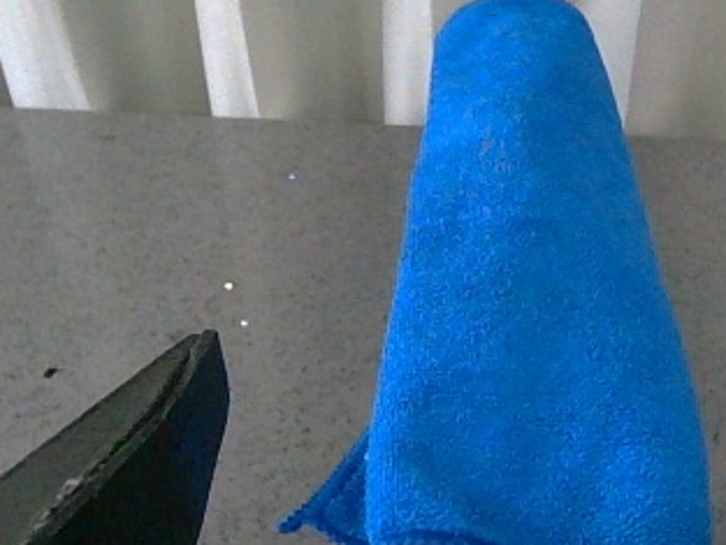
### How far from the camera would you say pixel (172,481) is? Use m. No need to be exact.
0.09 m

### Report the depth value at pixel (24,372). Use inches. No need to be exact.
21 in

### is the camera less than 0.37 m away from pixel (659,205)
no

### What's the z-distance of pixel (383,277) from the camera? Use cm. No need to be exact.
57 cm

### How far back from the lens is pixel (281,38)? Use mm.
699 mm

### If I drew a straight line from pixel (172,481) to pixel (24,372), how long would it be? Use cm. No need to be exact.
46 cm

